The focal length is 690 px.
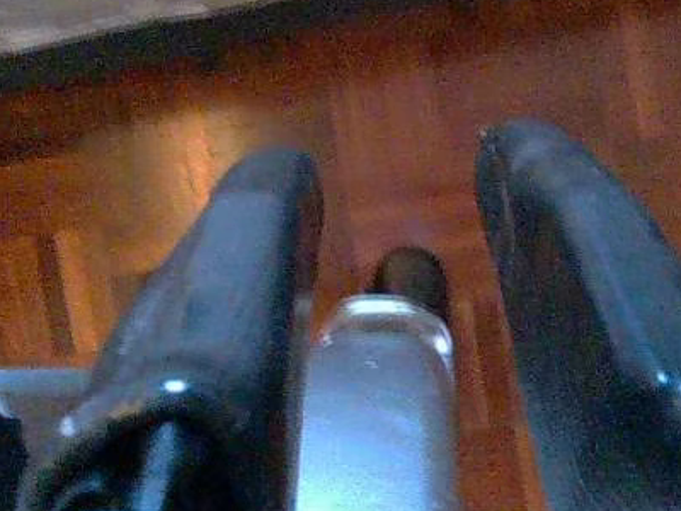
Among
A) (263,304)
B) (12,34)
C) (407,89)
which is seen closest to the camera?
(263,304)

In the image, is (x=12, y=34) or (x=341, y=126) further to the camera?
(x=341, y=126)

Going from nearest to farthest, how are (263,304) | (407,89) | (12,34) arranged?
1. (263,304)
2. (12,34)
3. (407,89)

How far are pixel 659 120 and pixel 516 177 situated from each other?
2.094ft

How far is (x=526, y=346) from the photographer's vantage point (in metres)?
0.081

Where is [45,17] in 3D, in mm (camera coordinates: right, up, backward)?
(-201, 162, -465)

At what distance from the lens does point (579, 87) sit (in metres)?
0.641

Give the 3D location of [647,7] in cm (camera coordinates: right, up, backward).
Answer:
(29.4, 23.7, -61.6)

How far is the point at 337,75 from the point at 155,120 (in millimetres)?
194

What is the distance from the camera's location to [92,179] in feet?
2.374

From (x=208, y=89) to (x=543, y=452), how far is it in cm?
66.5

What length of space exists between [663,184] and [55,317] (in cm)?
64.3

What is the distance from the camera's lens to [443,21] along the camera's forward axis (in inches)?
25.44

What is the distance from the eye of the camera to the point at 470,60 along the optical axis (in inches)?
25.62

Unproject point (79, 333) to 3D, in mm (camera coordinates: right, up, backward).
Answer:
(-278, -82, -747)

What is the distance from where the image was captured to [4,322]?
2.484 feet

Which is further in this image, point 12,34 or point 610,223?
point 12,34

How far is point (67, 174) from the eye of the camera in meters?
0.726

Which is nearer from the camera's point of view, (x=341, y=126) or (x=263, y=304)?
(x=263, y=304)

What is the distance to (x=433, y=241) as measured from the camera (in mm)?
687

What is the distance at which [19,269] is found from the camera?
2.452 feet
